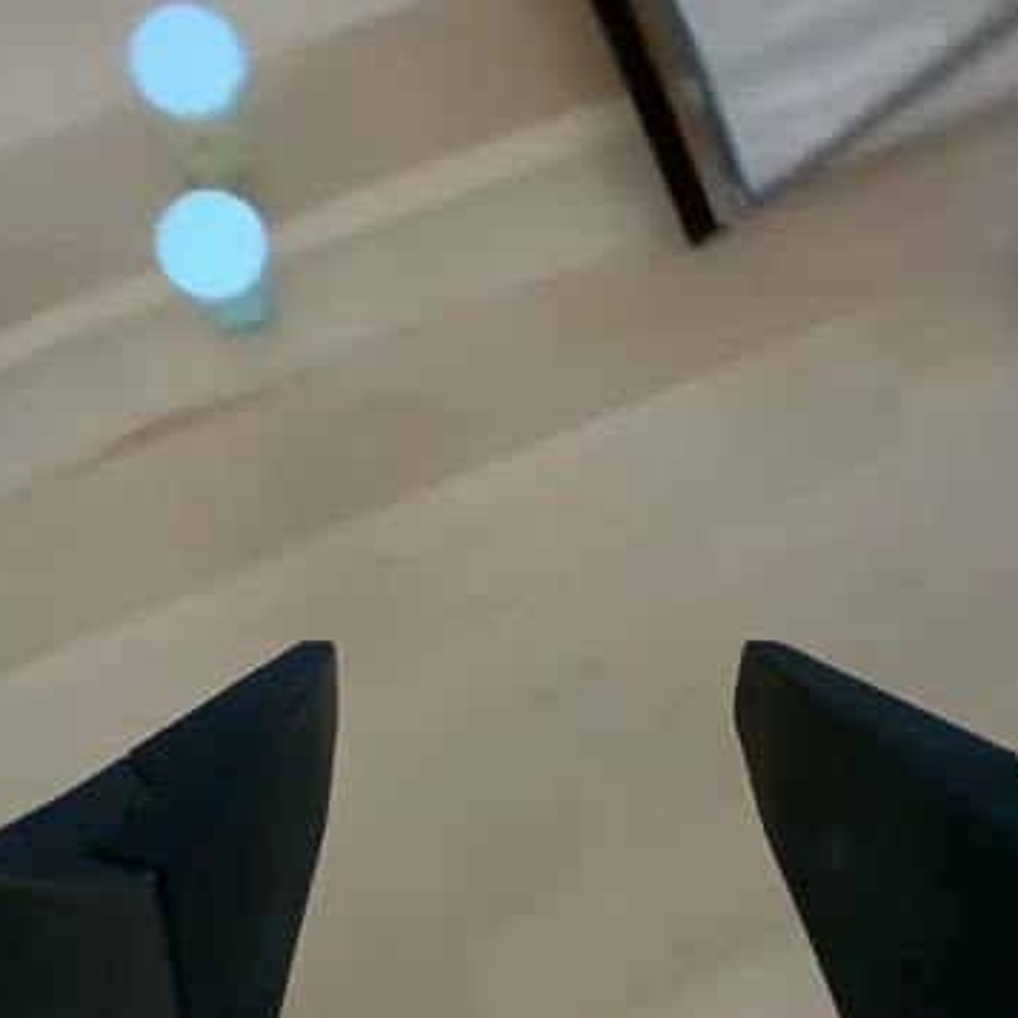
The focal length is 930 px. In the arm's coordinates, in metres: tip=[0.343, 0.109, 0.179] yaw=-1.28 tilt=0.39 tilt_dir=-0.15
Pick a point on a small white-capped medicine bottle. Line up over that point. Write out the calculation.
Small white-capped medicine bottle: at (193, 67)
Spot straight below the gripper: (386, 587)
Offset right in the image ≈ -0.052 m
Offset up in the image ≈ 0.129 m
Image right, in the arm's axes = (cos(yaw), sin(yaw)) = (cos(-1.28), sin(-1.28)) = (0.287, -0.958)
Image up, in the arm's axes = (-sin(yaw), cos(yaw)) = (0.958, 0.287)
Move = offset right × image right + offset up × image up = -0.052 × (0.287, -0.958) + 0.129 × (0.958, 0.287) = (0.109, 0.087) m
Goal = tip + move = (0.343, 0.109) + (0.109, 0.087) = (0.452, 0.196) m
Distance to move = √(0.109² + 0.087²) = 0.139 m
Lined up to begin with (within 0.02 m)? 0.139 ≥ 0.02, so no
